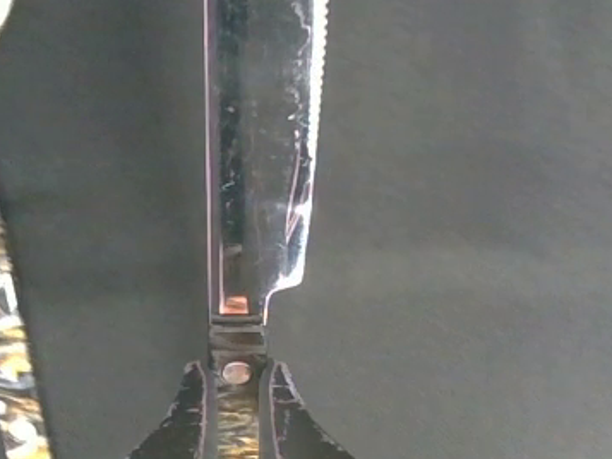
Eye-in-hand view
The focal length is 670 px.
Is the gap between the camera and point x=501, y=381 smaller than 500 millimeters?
yes

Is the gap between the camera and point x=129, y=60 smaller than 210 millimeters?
yes

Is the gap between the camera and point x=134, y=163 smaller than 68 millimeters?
no

